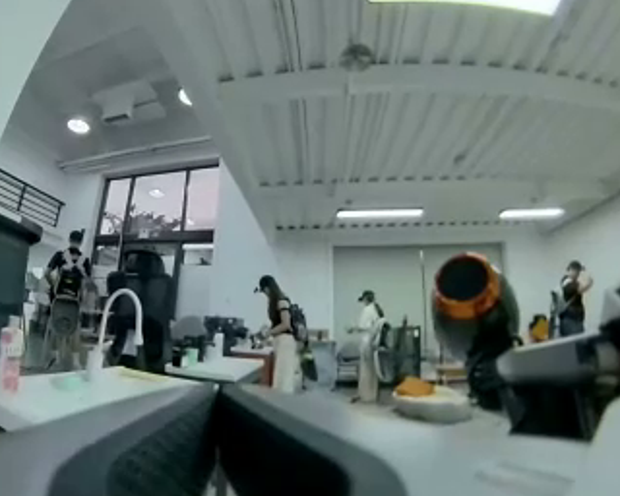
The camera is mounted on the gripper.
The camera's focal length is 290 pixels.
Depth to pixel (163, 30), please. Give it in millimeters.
approximately 1379 mm
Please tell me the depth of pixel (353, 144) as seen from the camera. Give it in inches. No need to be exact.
approximately 131 in
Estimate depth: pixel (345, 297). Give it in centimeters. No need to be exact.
approximately 587 cm
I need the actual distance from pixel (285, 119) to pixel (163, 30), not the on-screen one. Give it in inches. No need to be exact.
approximately 61 in
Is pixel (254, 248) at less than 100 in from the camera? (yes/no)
no
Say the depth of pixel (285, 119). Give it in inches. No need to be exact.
approximately 110 in
